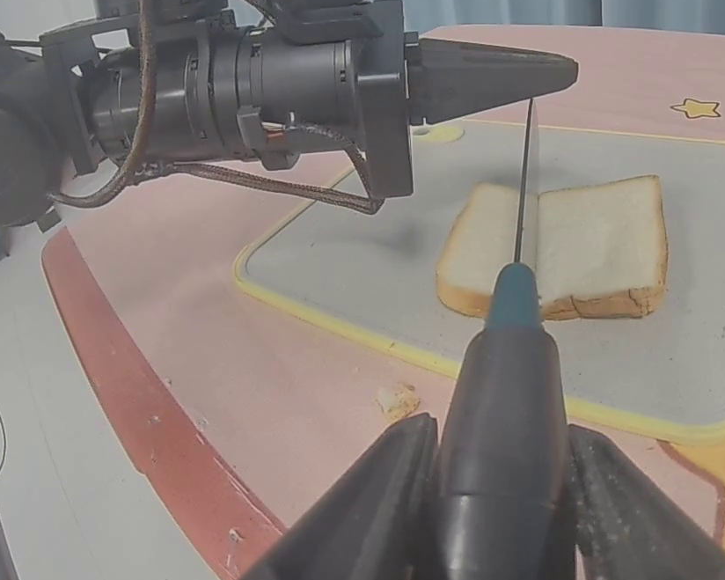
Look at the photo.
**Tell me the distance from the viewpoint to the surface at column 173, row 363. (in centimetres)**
roughly 22.2 cm

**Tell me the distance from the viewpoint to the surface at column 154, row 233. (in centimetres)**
roughly 33.2 cm

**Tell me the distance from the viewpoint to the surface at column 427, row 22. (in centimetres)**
roughly 123.0 cm

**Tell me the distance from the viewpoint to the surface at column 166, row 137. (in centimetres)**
roughly 18.1 cm

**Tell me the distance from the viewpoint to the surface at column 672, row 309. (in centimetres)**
roughly 14.7 cm

